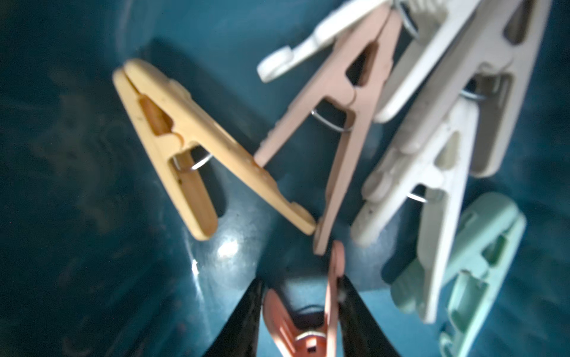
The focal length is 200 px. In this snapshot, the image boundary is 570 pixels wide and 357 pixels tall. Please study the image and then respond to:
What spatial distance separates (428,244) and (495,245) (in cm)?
2.6

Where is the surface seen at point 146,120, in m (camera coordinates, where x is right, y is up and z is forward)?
(-0.046, 0.015, 0.062)

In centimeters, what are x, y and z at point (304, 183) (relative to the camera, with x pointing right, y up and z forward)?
(0.4, -0.3, 7.9)

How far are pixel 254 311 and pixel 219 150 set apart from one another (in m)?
0.07

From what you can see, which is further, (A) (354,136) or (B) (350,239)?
(B) (350,239)

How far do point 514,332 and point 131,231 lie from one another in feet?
0.52

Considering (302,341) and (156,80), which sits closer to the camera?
(156,80)

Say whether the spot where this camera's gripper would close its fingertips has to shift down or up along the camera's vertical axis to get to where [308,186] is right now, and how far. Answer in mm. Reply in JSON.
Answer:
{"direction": "up", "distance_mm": 46}

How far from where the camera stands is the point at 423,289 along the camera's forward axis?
0.08 meters

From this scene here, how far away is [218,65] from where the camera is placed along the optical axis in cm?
6.7

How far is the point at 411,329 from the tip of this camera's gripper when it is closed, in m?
0.06

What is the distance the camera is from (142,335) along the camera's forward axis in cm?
7.5

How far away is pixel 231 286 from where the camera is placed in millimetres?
92

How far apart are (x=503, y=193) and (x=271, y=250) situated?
9.6 centimetres

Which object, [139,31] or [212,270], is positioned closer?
[139,31]

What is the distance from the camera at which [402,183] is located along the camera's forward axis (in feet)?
0.22

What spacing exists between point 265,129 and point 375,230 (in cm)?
5.3

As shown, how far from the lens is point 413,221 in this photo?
85 millimetres

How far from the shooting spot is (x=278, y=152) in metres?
0.07

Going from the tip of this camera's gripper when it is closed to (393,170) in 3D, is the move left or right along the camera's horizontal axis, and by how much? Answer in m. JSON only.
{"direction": "right", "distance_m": 0.034}

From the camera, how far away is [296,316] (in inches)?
3.74

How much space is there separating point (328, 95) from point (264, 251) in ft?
0.21

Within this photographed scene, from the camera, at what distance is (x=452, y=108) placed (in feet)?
0.20

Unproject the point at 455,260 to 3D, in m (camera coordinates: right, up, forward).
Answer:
(0.061, -0.031, 0.076)

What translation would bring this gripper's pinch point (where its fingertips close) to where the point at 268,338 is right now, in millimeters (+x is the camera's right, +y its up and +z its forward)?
(-14, -26, 6)
